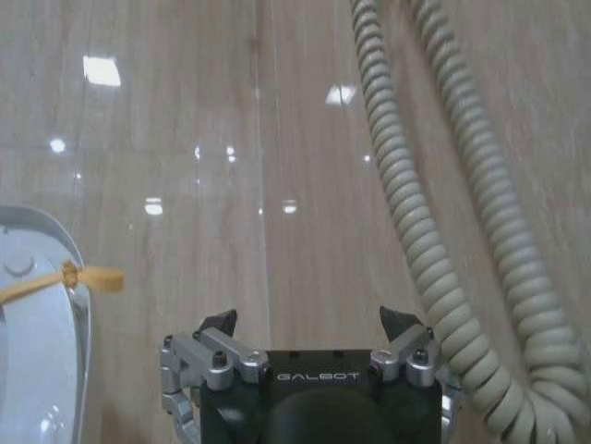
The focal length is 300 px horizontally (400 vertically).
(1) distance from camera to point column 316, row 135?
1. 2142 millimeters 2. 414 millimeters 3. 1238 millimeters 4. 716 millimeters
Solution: 2. 414 millimeters
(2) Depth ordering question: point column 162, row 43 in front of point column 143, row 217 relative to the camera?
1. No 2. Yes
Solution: 1. No
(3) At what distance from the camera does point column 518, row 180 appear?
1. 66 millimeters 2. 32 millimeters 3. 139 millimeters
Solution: 3. 139 millimeters
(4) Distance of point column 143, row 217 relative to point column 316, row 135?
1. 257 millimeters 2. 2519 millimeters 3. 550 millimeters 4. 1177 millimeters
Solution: 3. 550 millimeters
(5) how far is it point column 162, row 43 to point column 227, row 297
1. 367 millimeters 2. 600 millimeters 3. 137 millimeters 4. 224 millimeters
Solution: 2. 600 millimeters
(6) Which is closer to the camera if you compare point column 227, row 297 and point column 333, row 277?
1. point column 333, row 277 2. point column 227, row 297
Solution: 1. point column 333, row 277
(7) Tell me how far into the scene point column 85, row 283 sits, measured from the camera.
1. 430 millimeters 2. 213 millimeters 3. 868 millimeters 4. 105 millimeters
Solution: 1. 430 millimeters
